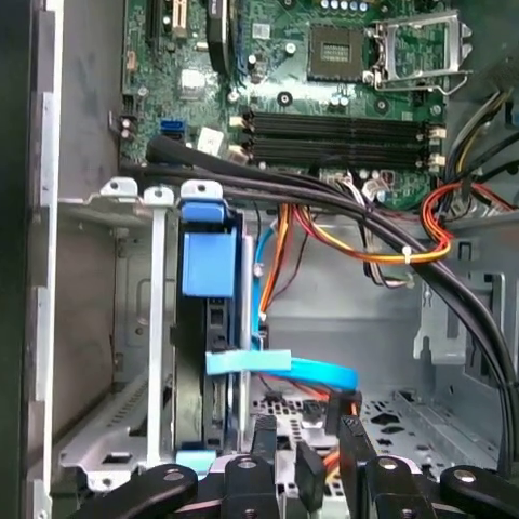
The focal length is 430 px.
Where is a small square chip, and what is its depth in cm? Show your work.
Position in the image: (335, 48)
Edges: (335, 80), (338, 27)
Apparent size = √((338 − 335)² + (80 − 27)²) = 53 px
Physical size ≈ 4.1 cm
Distance from the camera = focal length × physical size ÷ apparent size = 430 × 4.1 ÷ 53 = 33.3 cm
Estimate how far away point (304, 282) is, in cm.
34.4
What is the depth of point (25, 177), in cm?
15.9
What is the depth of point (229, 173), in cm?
25.2
